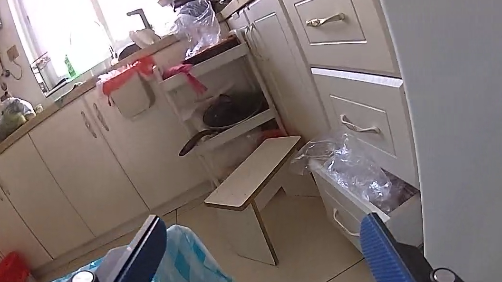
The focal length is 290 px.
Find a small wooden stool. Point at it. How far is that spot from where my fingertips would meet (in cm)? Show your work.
Where the fingertips would meet: pixel (265, 224), depth ≈ 12.9 cm
Small wooden stool: pixel (240, 199), depth ≈ 81.5 cm
Ahead = object depth - fingertip depth = 81.5 - 12.9 = 68.6 cm
Right of the fingertips ≈ -6.4 cm
Down from the fingertips ≈ 11.9 cm
Distance = √(ahead² + right² + down²) = √(68.6² + (-6.4)² + 11.9²) = 69.9 cm
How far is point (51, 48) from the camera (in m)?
1.522
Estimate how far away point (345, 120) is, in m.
0.641
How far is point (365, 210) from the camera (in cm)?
52.8
